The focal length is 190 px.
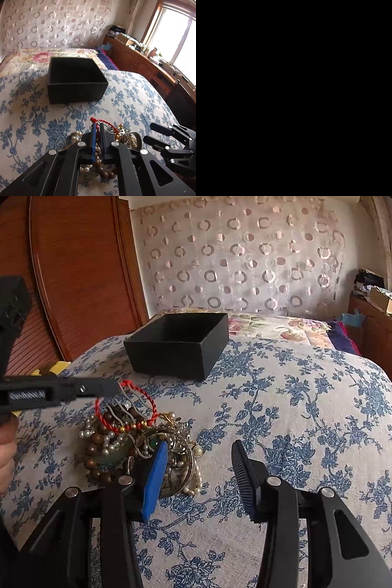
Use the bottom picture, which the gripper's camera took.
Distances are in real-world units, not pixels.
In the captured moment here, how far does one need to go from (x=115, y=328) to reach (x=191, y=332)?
1.06 meters

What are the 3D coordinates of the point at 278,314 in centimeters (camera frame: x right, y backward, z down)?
(92.7, -182.3, -88.7)

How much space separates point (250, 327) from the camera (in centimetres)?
110.0

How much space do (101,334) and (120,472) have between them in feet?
3.78

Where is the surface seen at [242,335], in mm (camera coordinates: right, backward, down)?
(269, -1031, -335)

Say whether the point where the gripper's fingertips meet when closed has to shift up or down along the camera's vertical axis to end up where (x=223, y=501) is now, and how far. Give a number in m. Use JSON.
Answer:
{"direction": "down", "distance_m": 0.045}

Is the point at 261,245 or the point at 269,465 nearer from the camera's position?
the point at 269,465

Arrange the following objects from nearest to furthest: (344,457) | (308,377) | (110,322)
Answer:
1. (344,457)
2. (308,377)
3. (110,322)

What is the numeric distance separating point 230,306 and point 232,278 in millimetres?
343

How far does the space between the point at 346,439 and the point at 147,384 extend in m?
0.26

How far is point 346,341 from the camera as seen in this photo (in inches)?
33.60

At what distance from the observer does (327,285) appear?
4.437ft

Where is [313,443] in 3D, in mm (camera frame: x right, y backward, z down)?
(116, -151, 49)

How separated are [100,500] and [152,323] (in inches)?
12.01

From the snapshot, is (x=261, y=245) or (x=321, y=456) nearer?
(x=321, y=456)

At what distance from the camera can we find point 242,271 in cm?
164.9

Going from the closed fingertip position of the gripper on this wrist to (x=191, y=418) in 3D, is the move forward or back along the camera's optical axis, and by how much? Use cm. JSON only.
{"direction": "forward", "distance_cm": 7.4}

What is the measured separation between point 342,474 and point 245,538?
104 millimetres

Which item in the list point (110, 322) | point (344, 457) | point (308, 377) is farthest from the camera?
point (110, 322)

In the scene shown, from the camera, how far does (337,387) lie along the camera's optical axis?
0.20 meters

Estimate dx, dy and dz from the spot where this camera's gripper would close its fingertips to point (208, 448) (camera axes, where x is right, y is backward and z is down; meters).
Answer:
(0.008, -0.041, 0.011)

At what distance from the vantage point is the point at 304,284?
4.858ft

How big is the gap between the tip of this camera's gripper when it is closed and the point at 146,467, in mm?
53

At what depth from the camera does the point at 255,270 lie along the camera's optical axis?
1.59m

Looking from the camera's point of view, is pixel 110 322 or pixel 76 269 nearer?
pixel 76 269

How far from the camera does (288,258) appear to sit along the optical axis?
4.492 ft

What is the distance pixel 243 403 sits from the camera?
8.22 inches
